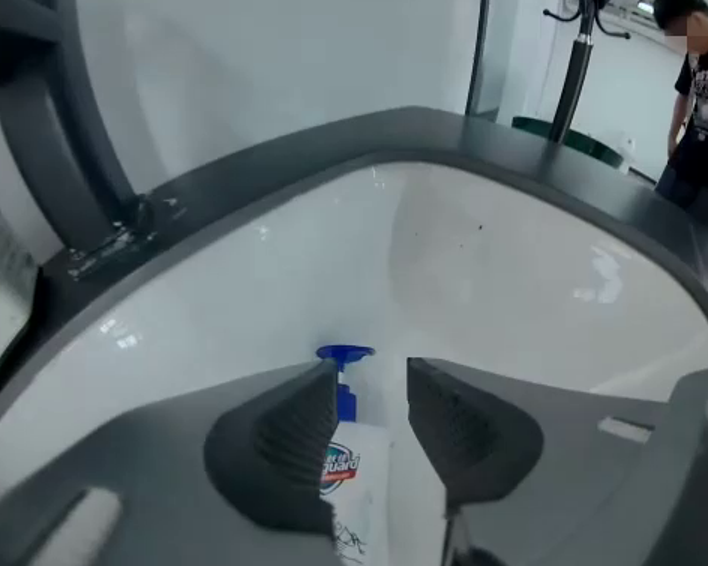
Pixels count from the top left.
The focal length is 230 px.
The spot at (239, 212) sits 11.0 cm from the camera.
Between the spot at (287, 305) and the spot at (417, 293), the object deeper in the scene is the spot at (417, 293).
Of the spot at (465, 406) and the spot at (410, 298), the lower depth value goes to the spot at (465, 406).
